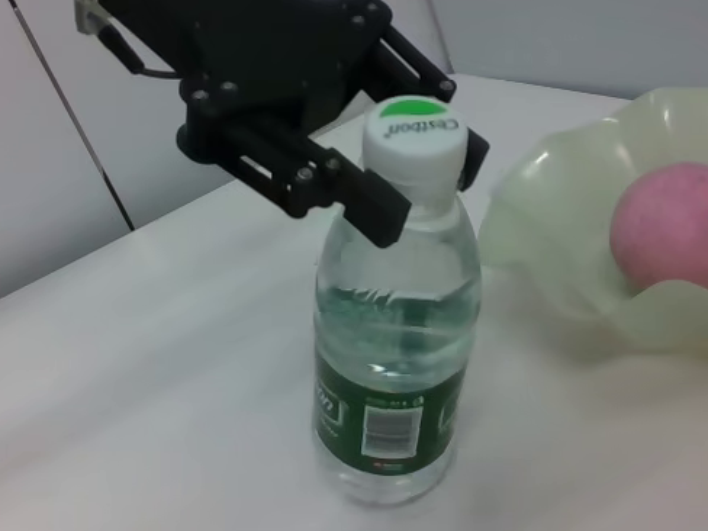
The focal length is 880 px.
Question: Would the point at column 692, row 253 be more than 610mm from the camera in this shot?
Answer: no

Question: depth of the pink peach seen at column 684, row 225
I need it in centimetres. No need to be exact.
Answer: approx. 39cm

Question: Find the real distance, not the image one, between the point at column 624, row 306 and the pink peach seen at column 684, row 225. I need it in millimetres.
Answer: approx. 65mm

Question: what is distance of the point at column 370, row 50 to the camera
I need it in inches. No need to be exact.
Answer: approx. 12in

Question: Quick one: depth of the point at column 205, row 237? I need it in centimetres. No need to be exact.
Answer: approx. 72cm

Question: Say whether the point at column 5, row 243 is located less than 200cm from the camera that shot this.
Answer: yes

